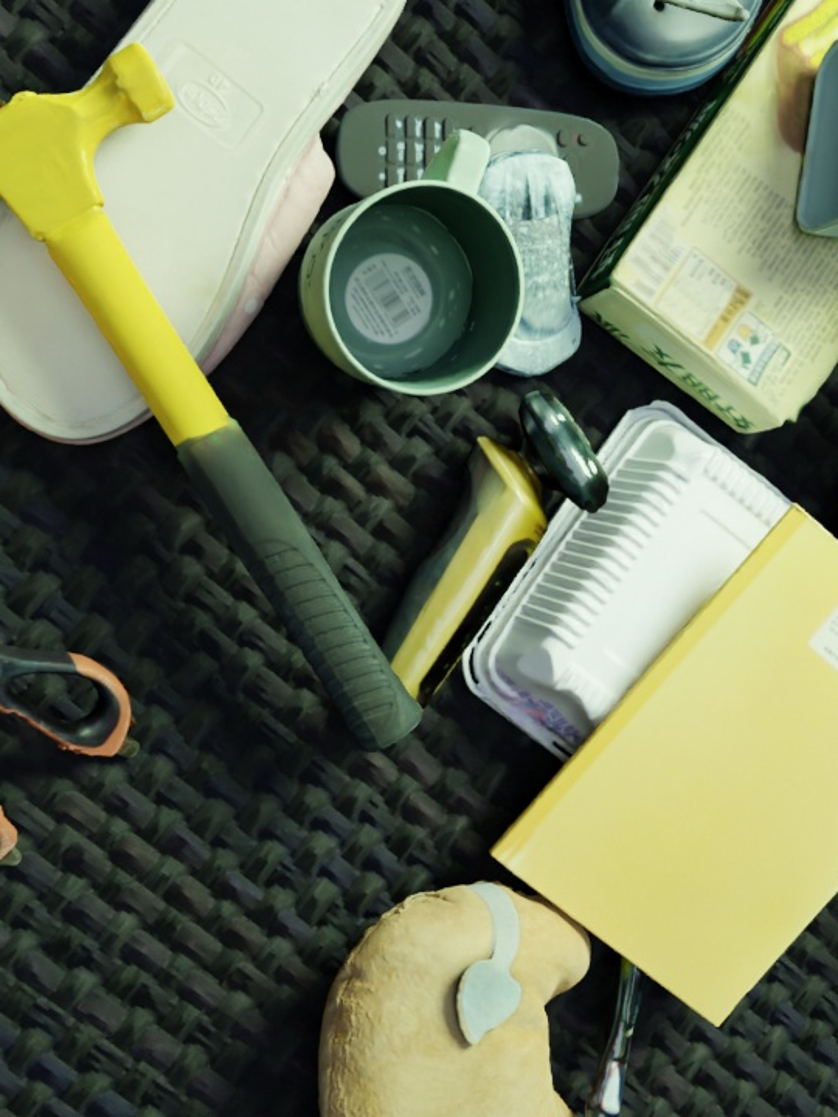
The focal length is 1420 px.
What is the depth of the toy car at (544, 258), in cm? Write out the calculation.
Edges: (524, 150), (544, 373)
Physical size ≈ 10.4 cm
Size in pixels = √((544 − 524)² + (373 − 150)²) = 224 px
Distance = focal length × physical size / size in pixels = 1420 × 10.4 / 224 = 65.9 cm
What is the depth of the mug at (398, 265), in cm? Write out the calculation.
Edges: (456, 131), (456, 390)
Physical size ≈ 11.1 cm
Size in pixels = 390 − 131 = 259 px
Distance = focal length × physical size / size in pixels = 1420 × 11.1 / 259 = 60.9 cm
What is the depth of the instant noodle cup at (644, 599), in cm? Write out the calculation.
Edges: (722, 445), (503, 718)
Physical size ≈ 16.5 cm
Size in pixels = √((722 − 503)² + (718 − 445)²) = 350 px
Distance = focal length × physical size / size in pixels = 1420 × 16.5 / 350 = 66.9 cm
